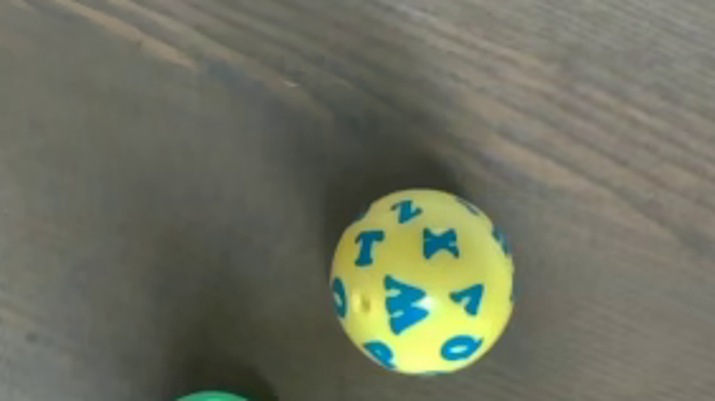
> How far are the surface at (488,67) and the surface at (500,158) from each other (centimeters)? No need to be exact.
Roughly 5 centimeters in a straight line.
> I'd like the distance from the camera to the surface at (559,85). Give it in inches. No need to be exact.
Its depth is about 15 inches.
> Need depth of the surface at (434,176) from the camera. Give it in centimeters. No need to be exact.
The surface at (434,176) sits about 35 centimeters away.
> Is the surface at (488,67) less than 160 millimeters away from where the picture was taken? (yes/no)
no
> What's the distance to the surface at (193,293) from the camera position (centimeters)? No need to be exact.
About 31 centimeters.
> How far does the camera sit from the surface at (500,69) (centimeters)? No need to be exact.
The surface at (500,69) sits about 38 centimeters away.
